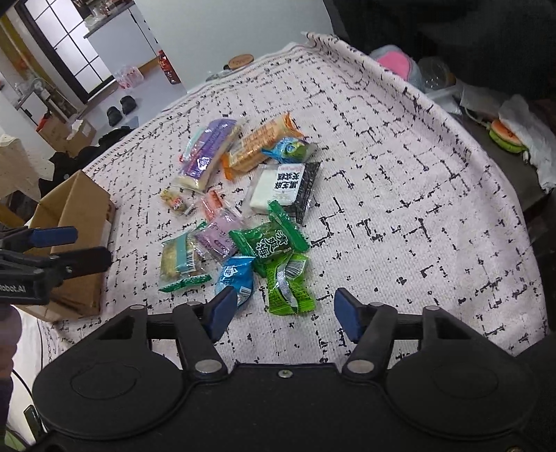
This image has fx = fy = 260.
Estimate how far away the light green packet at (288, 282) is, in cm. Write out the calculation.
Actual size ≈ 5.2 cm
Edges: (285, 254), (292, 314)
Size in pixels = √((292 - 285)² + (314 - 254)²) = 60 px
Distance from the camera = focal length · actual size / size in pixels = 260 · 5.2 / 60 = 22.5 cm
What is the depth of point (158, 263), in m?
0.284
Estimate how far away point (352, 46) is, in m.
0.315
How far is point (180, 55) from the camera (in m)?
1.071
